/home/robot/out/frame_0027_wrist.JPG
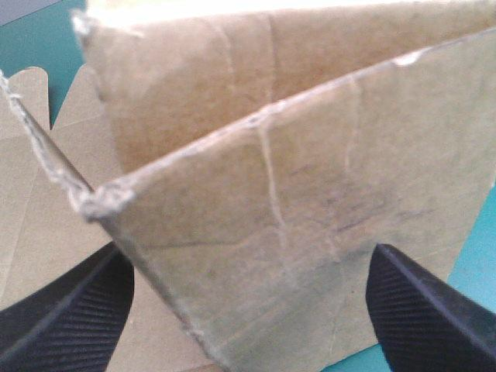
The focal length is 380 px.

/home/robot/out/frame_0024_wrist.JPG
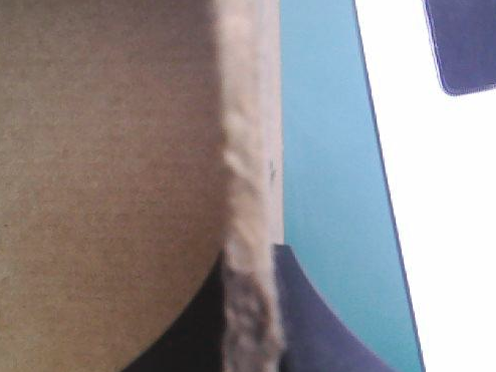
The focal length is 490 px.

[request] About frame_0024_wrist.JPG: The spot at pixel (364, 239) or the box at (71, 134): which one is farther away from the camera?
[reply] The spot at pixel (364, 239)
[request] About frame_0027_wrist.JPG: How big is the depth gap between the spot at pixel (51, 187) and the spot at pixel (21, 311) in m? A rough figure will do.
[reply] About 0.27 m
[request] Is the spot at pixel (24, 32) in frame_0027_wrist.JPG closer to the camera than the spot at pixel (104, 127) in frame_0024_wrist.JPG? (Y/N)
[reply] N
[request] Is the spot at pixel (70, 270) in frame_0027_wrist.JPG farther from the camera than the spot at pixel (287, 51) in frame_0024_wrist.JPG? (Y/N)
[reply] N
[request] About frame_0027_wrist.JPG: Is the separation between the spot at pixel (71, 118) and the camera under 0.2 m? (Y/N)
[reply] N
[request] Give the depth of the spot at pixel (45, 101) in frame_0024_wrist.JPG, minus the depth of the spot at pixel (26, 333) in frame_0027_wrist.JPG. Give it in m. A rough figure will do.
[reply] 0.08 m
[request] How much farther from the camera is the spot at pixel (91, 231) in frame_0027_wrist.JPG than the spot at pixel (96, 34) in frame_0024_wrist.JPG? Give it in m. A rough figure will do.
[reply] 0.15 m
